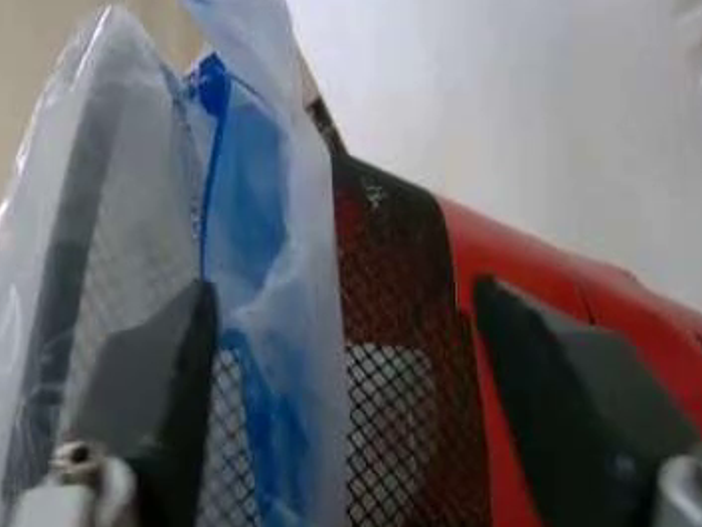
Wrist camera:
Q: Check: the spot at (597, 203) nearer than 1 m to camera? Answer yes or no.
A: Yes.
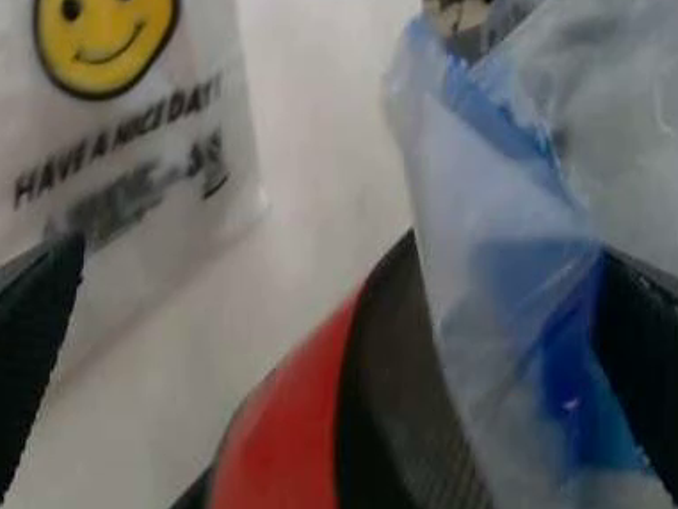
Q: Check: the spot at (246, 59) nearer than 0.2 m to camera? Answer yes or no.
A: No.
